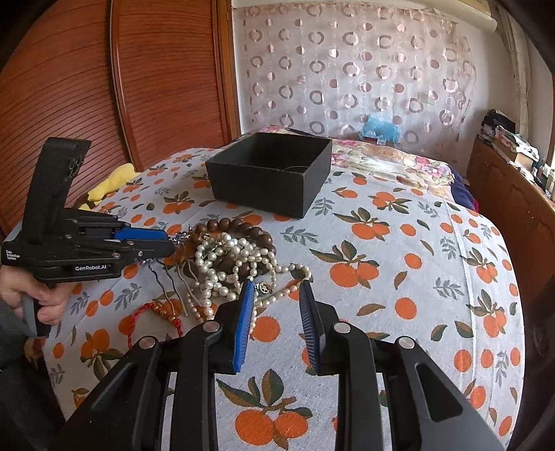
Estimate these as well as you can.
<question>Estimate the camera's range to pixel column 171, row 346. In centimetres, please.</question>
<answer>7.0 cm.</answer>
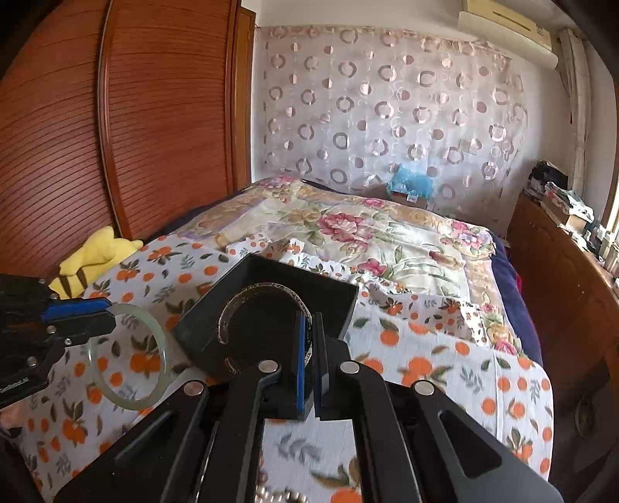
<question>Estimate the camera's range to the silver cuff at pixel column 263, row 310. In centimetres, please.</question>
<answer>23.0 cm.</answer>
